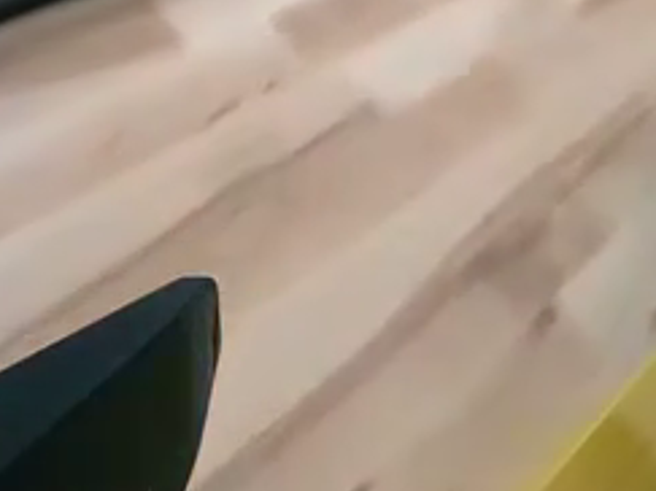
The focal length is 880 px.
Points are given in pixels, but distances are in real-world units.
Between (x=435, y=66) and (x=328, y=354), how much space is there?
19.7cm

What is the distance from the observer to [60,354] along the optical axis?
0.280ft

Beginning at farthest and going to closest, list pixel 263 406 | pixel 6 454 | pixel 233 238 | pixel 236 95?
pixel 236 95
pixel 233 238
pixel 263 406
pixel 6 454

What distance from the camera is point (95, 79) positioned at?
43.6cm

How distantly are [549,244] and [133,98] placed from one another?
0.23 m

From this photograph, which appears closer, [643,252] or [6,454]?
[6,454]

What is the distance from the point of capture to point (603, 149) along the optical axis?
52.7 centimetres

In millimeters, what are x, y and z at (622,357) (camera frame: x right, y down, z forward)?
(158, 60, 461)

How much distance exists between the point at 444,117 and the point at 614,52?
158 mm

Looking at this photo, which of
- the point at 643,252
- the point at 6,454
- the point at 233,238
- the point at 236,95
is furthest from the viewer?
the point at 643,252

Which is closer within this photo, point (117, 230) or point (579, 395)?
point (117, 230)

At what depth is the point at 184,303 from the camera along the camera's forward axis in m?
0.10

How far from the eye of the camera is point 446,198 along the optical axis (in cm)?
47.2

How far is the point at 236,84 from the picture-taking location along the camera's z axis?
18.14 inches

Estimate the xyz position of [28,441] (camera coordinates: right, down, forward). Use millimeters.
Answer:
(-22, 14, 69)

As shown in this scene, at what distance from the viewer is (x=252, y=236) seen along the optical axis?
16.75 inches

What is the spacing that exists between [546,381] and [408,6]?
24.0cm

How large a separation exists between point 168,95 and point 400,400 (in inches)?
7.43

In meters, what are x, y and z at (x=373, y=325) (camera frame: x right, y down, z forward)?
(0.023, 0.037, 0.425)

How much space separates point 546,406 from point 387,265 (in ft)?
0.35

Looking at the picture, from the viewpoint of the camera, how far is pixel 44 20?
441 mm

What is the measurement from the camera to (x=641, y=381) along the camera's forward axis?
0.42 meters
